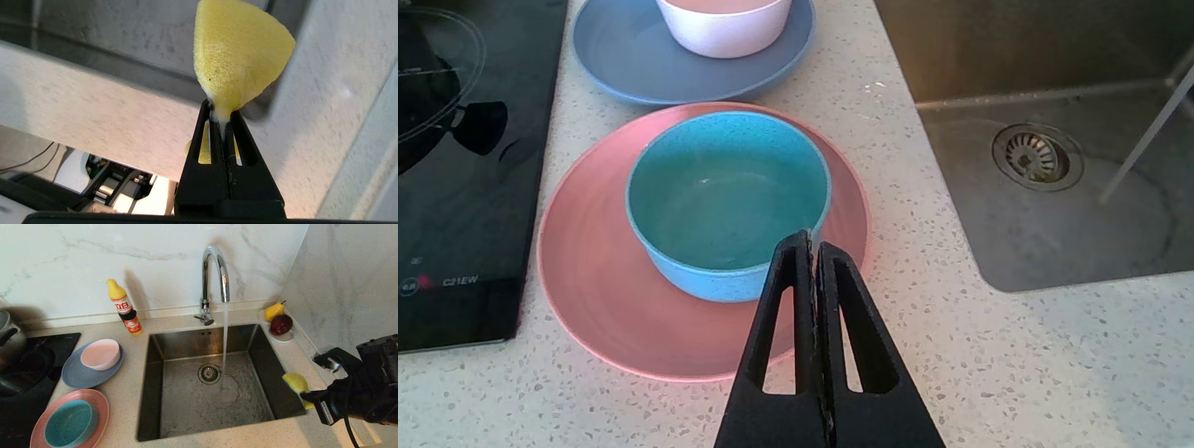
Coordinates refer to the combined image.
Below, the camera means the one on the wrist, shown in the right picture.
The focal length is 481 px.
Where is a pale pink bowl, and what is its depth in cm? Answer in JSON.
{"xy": [724, 23], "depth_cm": 35.5}
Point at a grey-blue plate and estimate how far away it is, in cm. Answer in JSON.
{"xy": [635, 60], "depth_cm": 38.0}
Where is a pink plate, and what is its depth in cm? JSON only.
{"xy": [613, 294], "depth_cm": 28.5}
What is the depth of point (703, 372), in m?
0.245
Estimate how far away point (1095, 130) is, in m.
0.643
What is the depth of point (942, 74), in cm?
62.1
